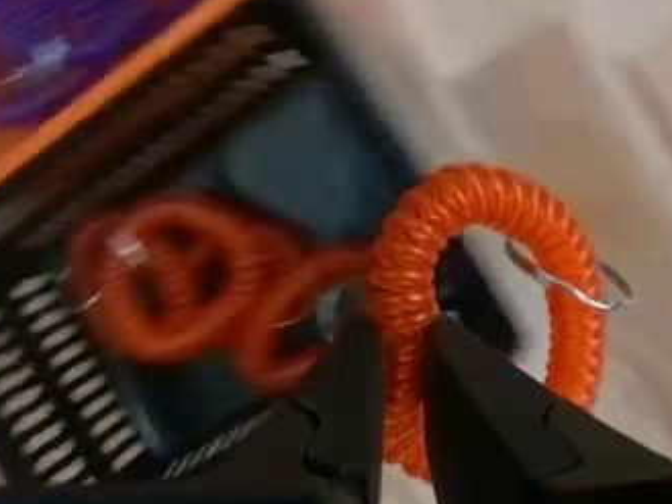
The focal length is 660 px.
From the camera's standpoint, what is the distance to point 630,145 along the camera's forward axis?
18.9 centimetres

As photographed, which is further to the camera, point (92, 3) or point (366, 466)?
point (92, 3)

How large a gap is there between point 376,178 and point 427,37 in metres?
0.046

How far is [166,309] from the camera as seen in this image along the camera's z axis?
20.9 centimetres

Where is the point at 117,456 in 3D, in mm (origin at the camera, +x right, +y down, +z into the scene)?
(-74, 69, 229)

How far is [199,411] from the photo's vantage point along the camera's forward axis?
23.3 centimetres

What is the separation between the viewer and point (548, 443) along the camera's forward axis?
6.5 cm

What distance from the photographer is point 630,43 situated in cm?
18.6

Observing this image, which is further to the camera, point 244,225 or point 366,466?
point 244,225

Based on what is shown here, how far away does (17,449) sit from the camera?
20.4 centimetres

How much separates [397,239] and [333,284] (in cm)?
10.0

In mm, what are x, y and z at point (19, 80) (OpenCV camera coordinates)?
(-102, -55, 212)

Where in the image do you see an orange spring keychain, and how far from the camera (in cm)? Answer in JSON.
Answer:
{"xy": [485, 300], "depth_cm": 16.8}

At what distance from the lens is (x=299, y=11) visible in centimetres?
16.2

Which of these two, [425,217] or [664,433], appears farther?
[664,433]

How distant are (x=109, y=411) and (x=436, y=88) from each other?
0.155 m

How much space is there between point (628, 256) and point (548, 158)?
0.120 feet

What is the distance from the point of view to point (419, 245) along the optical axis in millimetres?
102
